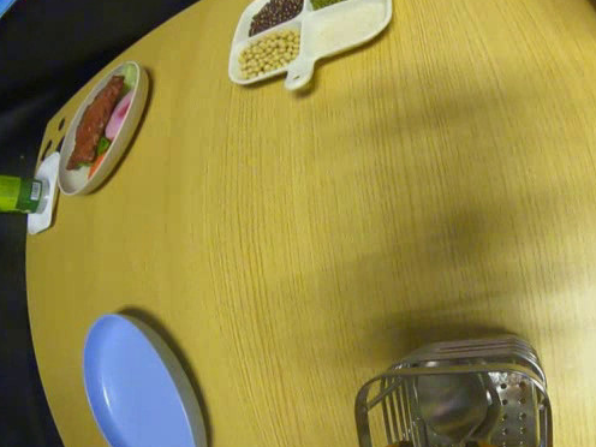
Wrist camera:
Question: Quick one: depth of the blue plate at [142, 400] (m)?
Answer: approx. 0.367 m

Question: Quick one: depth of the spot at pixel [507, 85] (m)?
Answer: approx. 0.220 m

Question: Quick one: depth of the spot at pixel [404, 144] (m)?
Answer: approx. 0.252 m

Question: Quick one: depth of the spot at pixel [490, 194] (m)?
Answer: approx. 0.213 m

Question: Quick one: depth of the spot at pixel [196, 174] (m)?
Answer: approx. 0.366 m

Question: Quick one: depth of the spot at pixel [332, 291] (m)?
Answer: approx. 0.261 m

